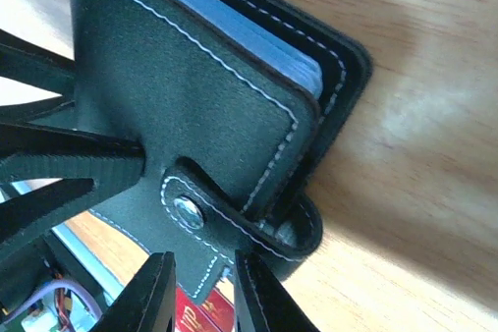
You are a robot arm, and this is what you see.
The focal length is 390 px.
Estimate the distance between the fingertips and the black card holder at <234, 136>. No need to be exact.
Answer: 4 cm
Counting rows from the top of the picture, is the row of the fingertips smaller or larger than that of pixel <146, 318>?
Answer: smaller
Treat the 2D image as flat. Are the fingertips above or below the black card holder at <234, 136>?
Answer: below
